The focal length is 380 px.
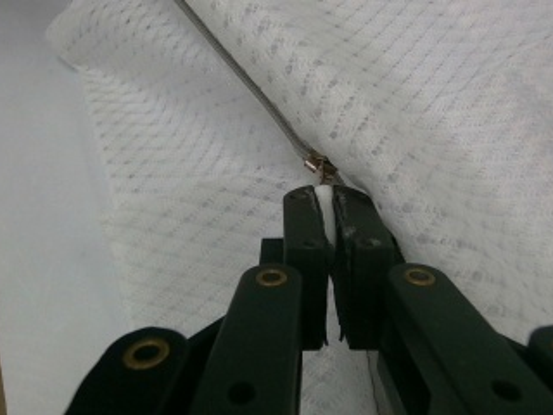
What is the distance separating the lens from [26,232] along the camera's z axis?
0.166 m

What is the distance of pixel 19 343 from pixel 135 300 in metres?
0.051

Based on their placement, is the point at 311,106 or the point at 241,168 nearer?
the point at 311,106

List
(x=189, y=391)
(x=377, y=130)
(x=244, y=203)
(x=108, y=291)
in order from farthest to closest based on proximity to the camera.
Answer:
1. (x=108, y=291)
2. (x=244, y=203)
3. (x=377, y=130)
4. (x=189, y=391)

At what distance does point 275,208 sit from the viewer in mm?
119

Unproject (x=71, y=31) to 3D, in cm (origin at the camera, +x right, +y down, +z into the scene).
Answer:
(-10.1, -8.7, 19.2)

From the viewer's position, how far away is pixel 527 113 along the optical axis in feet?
0.375

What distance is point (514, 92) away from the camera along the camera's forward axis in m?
0.118

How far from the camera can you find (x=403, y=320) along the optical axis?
62 mm

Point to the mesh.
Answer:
(498, 130)

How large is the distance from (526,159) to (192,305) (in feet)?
0.387

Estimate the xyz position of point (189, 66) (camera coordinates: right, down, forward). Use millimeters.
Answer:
(-37, -60, 163)

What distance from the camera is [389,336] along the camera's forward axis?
72 millimetres

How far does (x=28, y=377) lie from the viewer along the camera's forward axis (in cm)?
14.3

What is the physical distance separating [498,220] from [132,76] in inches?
6.43

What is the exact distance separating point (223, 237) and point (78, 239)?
0.071 meters

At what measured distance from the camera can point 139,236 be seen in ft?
0.485

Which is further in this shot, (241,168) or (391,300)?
(241,168)
